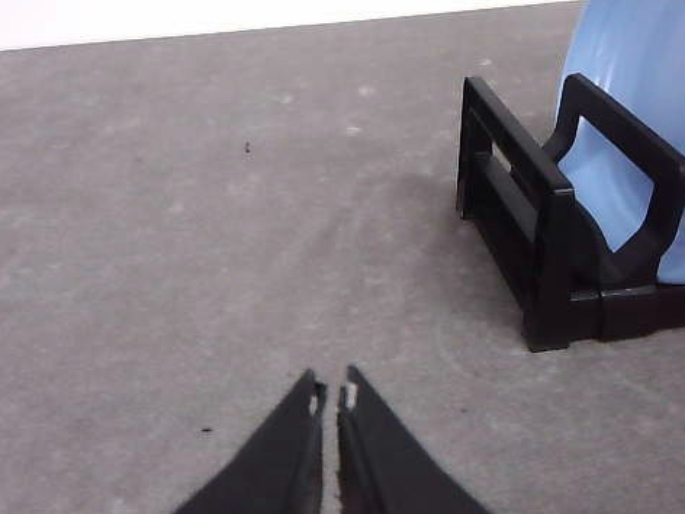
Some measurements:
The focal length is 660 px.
<question>In this picture, how far from the camera is point 591,431, in millimeters? A rough figure will do.</question>
<answer>248</answer>
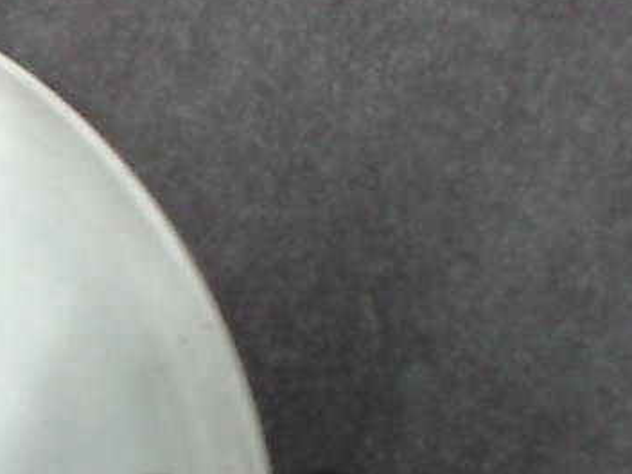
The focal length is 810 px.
<question>In this picture, how far from the camera is point 142,60, in millimeters? A rough figure will do.</question>
<answer>151</answer>
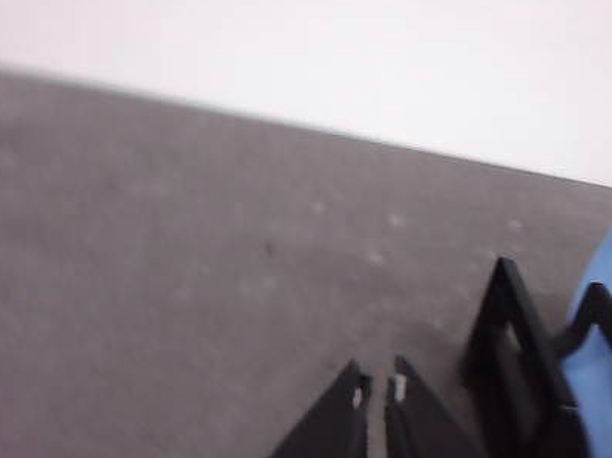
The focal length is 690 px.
<question>In this picture, how far from the camera is point 174,42, in millimeters? A rough figure will do.</question>
<answer>707</answer>
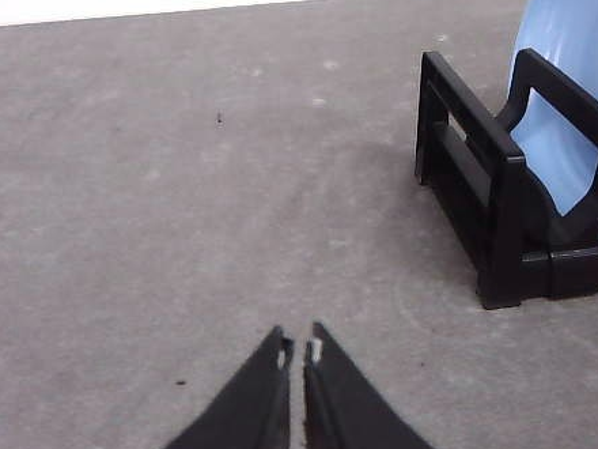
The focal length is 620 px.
<question>In this picture, how far from the camera is point 396,351, in millimeters? A rough figure will do.</question>
<answer>266</answer>
